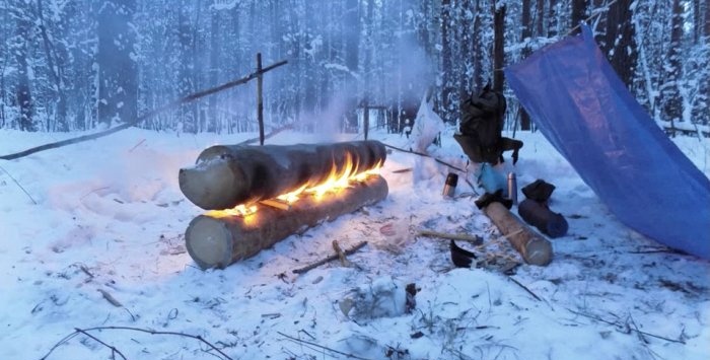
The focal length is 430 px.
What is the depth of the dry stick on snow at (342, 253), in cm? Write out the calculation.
Opposite edges: (332, 240), (348, 267)
Physical span ≈ 34.9 cm
Span in pixels = √((348 - 332)² + (267 - 240)²) = 31 px
Depth = focal length · physical span / span in pixels = 430 · 34.9 / 31 = 484.1 cm
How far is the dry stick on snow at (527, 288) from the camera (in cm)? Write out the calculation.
Opposite edges: (508, 276), (542, 301)
Physical span ≈ 34.5 cm
Span in pixels = √((542 - 508)² + (301 - 276)²) = 42 px
Depth = focal length · physical span / span in pixels = 430 · 34.5 / 42 = 353.2 cm
